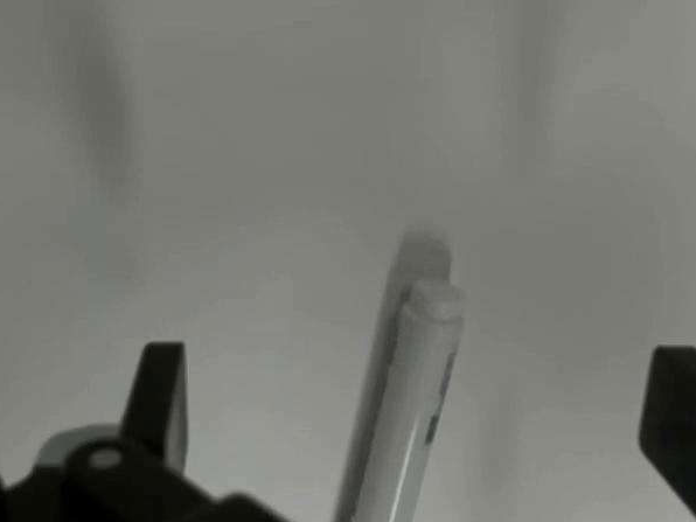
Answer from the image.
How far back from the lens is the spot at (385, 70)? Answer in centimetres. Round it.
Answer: roughly 19 cm
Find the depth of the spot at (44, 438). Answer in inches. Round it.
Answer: roughly 8 in
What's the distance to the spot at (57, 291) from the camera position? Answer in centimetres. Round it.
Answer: roughly 19 cm
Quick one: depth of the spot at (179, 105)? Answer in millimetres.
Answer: roughly 183 mm
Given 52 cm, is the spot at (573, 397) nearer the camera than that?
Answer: yes
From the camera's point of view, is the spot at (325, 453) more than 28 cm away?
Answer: no
